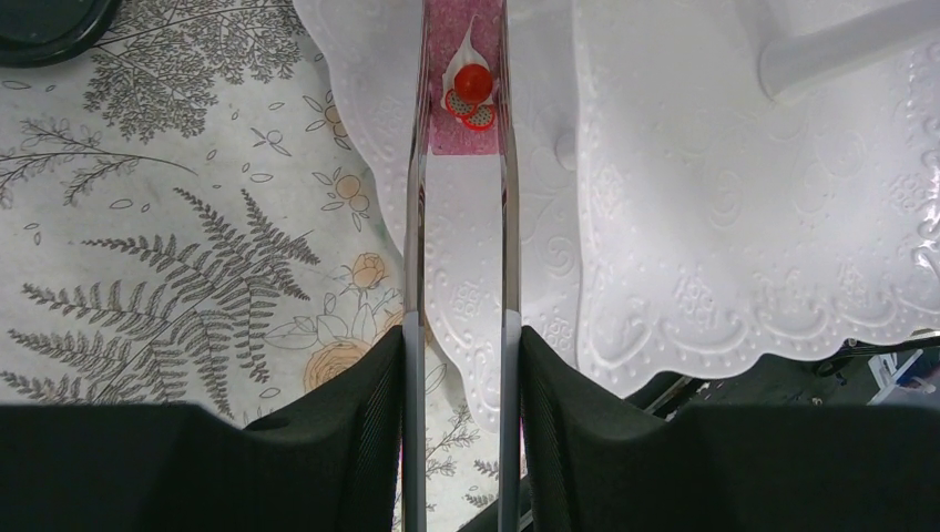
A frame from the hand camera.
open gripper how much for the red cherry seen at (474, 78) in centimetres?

1.2 centimeters

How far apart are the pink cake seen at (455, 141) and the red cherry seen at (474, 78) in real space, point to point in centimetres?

2.3 centimeters

